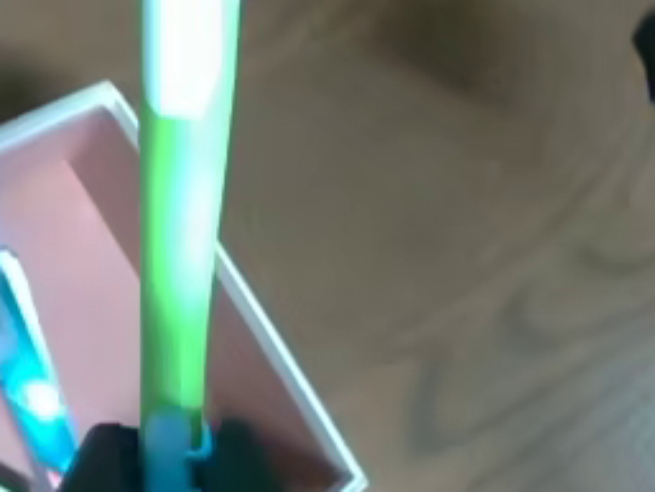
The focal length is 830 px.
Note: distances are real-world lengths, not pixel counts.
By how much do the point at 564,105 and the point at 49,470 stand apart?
40.6 cm

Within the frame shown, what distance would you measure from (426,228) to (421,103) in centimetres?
8.1

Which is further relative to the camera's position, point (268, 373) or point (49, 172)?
point (49, 172)

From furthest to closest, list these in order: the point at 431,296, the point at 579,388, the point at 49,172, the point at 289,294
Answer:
1. the point at 579,388
2. the point at 431,296
3. the point at 289,294
4. the point at 49,172

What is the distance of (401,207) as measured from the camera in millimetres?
501

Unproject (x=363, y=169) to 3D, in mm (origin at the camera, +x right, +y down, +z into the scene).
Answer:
(19, -45, 495)

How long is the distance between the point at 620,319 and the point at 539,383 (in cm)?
7.8

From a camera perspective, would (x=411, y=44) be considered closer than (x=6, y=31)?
No

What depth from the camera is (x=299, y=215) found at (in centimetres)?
46.7

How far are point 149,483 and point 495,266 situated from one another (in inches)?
17.99

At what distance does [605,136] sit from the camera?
595 mm

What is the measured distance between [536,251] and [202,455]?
475 mm

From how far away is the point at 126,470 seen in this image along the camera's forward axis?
0.263ft

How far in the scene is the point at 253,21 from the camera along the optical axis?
48.7cm

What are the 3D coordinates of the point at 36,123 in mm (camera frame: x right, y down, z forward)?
(-116, -49, 316)

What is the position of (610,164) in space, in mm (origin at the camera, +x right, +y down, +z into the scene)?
(180, -55, 589)

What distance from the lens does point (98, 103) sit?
0.329 m

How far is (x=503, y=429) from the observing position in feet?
1.617

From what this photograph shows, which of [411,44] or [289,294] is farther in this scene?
[411,44]

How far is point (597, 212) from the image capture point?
572mm

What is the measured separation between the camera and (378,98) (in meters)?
0.515

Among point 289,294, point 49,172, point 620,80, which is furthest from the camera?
point 620,80

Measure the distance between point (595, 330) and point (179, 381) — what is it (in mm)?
498
